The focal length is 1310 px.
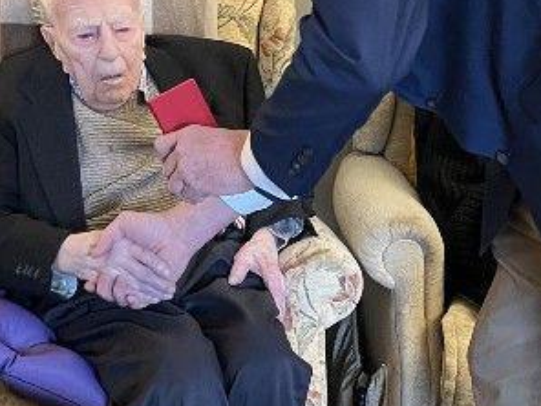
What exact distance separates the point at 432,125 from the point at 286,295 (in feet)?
1.72

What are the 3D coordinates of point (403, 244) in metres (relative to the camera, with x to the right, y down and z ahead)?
(0.22, 0.07, 2.15)

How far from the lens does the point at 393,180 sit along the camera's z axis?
7.87 feet

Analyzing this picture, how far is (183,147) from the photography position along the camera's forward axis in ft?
5.02

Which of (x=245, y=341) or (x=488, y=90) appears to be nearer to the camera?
(x=488, y=90)

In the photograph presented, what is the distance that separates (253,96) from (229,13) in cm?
26

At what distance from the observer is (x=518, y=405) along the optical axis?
5.82 feet

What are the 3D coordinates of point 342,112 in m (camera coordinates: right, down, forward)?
(0.07, -0.09, 1.28)

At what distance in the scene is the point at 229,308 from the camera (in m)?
2.04

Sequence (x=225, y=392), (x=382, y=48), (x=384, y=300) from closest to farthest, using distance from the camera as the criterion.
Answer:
1. (x=382, y=48)
2. (x=225, y=392)
3. (x=384, y=300)

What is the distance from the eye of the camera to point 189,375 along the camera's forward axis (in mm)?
1860

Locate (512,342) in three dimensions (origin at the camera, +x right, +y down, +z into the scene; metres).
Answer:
(0.33, 0.19, 1.76)

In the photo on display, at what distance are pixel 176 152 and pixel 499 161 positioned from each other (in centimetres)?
38

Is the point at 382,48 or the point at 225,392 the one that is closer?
the point at 382,48

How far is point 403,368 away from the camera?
2199 millimetres

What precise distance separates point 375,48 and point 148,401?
2.60 feet

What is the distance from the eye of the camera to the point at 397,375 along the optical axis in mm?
2212

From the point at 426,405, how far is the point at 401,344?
112mm

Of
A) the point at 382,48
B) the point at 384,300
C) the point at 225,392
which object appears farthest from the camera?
the point at 384,300

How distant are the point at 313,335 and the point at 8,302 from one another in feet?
1.57

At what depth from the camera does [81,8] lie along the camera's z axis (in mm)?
2149

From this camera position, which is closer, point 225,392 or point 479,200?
point 225,392

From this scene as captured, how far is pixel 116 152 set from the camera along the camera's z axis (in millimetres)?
2235
